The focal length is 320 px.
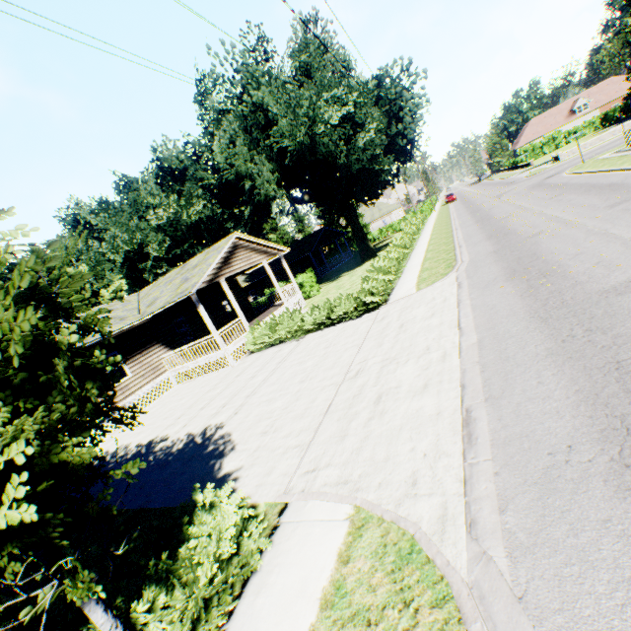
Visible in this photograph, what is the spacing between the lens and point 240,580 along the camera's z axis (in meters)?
4.37

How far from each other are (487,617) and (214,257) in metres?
17.6

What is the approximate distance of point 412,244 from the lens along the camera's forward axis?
1091 inches

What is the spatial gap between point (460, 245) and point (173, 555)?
1946 cm

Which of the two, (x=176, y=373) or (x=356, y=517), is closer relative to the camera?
(x=356, y=517)

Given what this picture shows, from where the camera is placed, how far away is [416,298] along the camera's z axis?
12930mm

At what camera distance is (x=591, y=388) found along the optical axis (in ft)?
15.4

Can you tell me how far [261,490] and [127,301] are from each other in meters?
20.6

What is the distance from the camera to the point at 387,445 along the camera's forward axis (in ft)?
18.3

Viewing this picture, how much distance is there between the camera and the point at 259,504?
5793 mm

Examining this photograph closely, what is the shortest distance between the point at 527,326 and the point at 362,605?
6.34 meters

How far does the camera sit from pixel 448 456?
476 centimetres

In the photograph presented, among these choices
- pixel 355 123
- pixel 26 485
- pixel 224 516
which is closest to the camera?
pixel 26 485

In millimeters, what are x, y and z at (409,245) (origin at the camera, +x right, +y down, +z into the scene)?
(7232, -5339, 24234)

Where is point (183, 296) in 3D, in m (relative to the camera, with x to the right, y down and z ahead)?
(-6.49, -0.95, 15.56)

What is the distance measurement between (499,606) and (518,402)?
3004 mm

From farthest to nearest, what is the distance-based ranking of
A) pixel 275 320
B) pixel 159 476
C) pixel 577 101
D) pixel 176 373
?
pixel 577 101
pixel 176 373
pixel 275 320
pixel 159 476

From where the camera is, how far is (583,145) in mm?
35156

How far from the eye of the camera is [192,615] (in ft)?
12.8

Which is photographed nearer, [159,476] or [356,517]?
[356,517]

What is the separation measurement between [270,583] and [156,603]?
1366mm

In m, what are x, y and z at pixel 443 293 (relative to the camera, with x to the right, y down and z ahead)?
(4.84, -0.84, 11.96)

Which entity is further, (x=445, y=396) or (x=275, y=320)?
(x=275, y=320)
